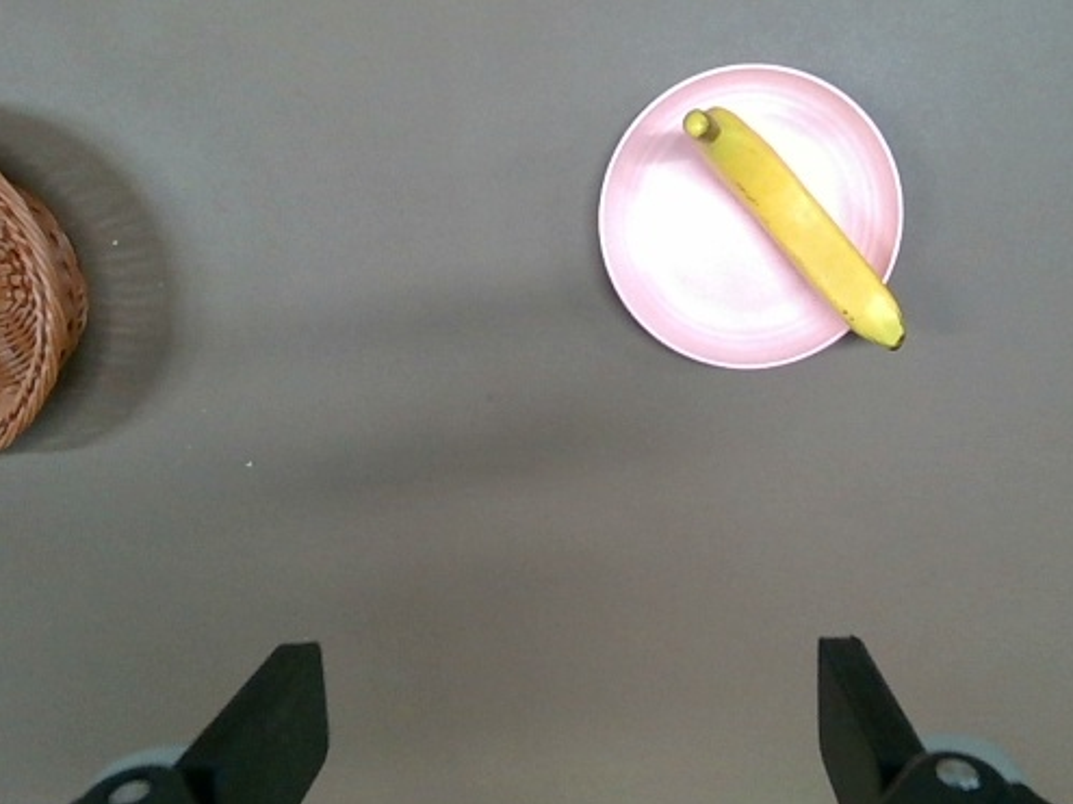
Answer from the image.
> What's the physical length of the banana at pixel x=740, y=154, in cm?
19.2 centimeters
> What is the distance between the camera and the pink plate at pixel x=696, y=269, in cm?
56.8 centimeters
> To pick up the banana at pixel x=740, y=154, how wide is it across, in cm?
3.4 centimeters
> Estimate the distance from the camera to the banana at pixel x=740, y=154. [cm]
50.2 centimeters
